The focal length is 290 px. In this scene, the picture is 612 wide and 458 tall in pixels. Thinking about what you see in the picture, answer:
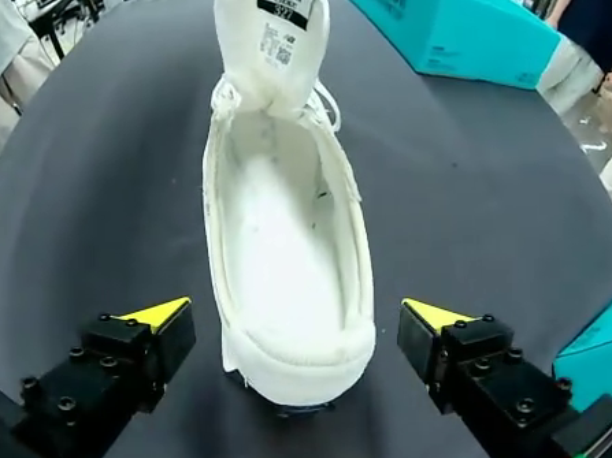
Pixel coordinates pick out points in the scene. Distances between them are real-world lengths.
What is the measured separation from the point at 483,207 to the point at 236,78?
0.25 meters

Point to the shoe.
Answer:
(284, 219)

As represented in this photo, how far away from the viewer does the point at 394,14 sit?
1.151 ft

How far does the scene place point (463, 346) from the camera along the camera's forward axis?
0.07 meters

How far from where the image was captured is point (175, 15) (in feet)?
1.40

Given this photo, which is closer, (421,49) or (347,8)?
(421,49)

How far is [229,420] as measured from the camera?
156 mm

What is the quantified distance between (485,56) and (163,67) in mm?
484

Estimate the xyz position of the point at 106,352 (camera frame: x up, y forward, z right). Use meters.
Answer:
(-0.038, 0.065, -0.058)

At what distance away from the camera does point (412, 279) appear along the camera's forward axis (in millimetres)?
211

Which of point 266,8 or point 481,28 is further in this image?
point 481,28

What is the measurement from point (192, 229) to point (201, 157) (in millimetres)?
75

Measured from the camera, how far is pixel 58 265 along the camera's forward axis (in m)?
0.19

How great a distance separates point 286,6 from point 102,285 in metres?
0.24

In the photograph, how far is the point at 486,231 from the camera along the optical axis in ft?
0.77

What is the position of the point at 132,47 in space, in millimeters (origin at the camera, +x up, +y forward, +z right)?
(313, 363, -309)

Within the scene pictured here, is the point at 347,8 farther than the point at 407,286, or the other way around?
the point at 347,8

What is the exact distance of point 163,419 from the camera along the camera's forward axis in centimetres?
15.0
